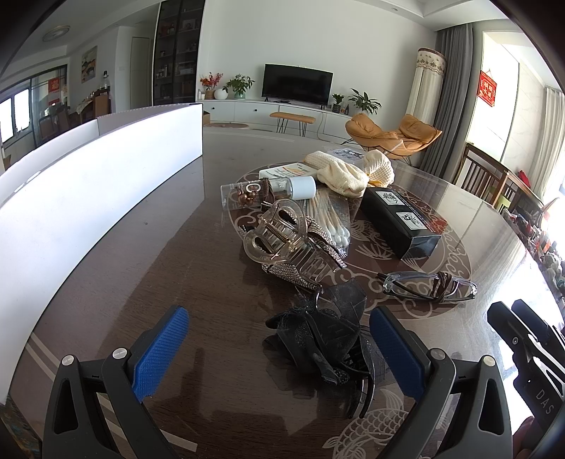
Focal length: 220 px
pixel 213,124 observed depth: 249 cm
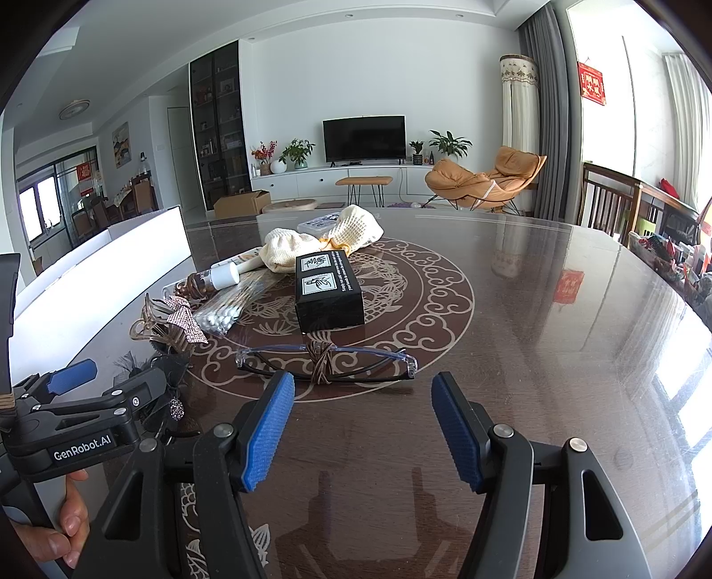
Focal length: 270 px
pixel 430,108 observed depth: 227 cm
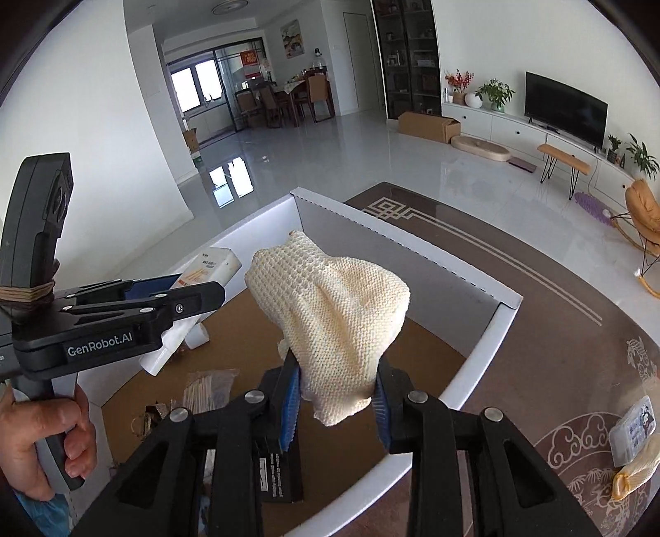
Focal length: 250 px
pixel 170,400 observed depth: 25 cm
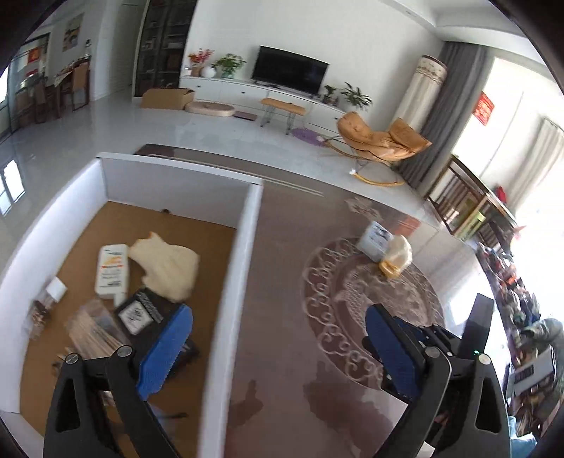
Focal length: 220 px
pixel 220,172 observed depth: 30 cm
